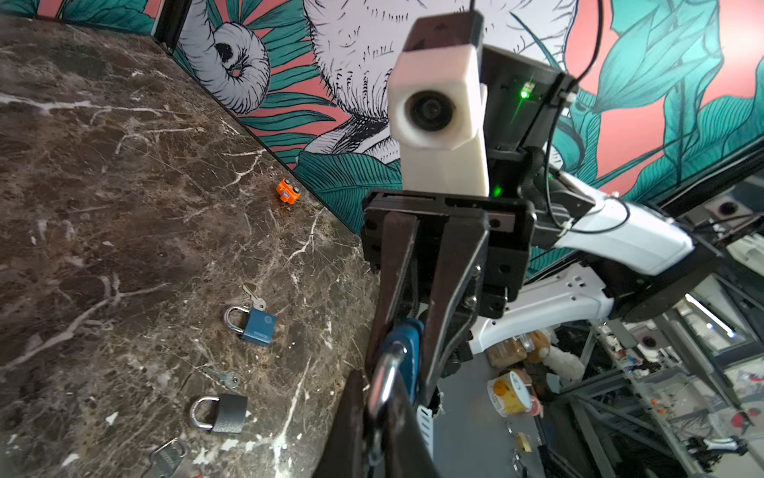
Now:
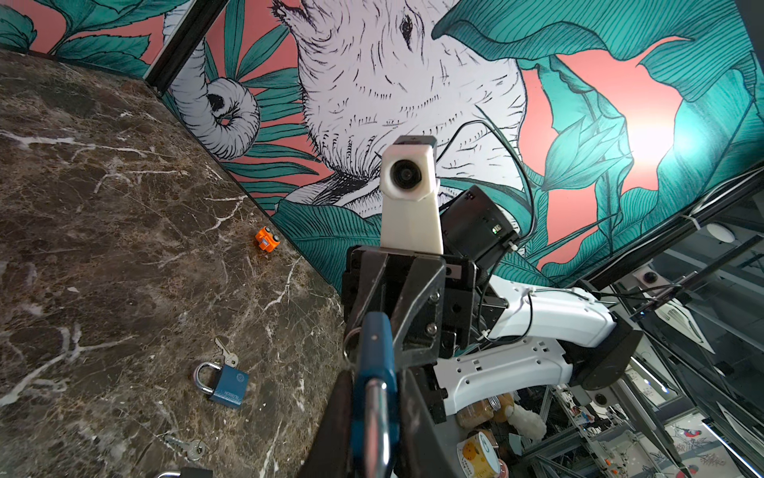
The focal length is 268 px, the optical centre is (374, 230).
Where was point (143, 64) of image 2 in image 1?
[148, 18]
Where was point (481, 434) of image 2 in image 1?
[513, 373]
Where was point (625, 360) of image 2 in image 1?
[680, 294]
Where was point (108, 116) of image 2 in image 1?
[120, 76]
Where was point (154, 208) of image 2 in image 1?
[174, 166]
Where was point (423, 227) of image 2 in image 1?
moved
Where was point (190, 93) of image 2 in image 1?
[198, 46]
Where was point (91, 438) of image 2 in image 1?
[139, 368]
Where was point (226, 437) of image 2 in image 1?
[258, 370]
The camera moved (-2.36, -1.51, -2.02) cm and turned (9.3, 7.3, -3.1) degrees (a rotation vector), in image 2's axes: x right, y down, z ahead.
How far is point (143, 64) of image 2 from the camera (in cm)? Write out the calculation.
In image 1: (148, 18)
Lens distortion: small, but non-square pixels can throw off triangulation
Depth by eye ≈ 57.5 cm
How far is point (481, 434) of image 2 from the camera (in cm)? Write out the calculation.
In image 1: (513, 373)
Lens distortion: small, but non-square pixels can throw off triangulation
Depth by eye ≈ 63.5 cm
